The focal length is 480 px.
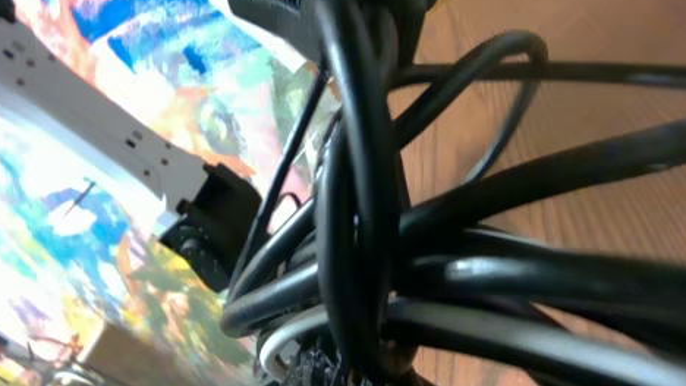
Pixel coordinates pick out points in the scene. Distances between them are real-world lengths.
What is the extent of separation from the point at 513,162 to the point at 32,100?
0.373m

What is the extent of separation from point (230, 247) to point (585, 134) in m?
0.298

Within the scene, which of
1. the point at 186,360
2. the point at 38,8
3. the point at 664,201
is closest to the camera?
the point at 664,201

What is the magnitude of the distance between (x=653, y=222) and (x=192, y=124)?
967mm

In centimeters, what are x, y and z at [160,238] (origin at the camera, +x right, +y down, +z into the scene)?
(-15.4, 3.8, 40.0)

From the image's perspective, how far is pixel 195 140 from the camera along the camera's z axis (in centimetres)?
108.0

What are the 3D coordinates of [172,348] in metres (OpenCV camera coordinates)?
(-0.556, 0.505, 1.548)

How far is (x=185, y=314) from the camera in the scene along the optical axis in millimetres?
1476

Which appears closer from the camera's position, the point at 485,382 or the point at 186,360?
the point at 485,382

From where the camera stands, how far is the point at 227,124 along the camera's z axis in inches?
41.89

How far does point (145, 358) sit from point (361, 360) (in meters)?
1.686

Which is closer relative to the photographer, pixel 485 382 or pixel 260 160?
pixel 485 382

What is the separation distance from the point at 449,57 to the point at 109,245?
1.107m

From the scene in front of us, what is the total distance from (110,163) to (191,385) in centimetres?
145.5

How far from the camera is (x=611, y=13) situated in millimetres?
406

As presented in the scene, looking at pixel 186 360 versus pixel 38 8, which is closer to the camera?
pixel 38 8

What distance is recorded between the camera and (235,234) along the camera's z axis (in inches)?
16.93

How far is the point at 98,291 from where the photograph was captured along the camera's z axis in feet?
4.680

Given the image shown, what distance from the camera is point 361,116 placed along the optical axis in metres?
0.074

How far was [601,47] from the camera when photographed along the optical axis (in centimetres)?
38.7

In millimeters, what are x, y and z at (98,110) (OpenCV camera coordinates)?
(-198, -67, 380)

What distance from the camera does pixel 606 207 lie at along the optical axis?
0.283 metres

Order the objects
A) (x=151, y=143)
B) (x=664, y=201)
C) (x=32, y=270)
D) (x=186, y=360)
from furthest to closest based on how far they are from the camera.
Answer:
1. (x=186, y=360)
2. (x=32, y=270)
3. (x=151, y=143)
4. (x=664, y=201)
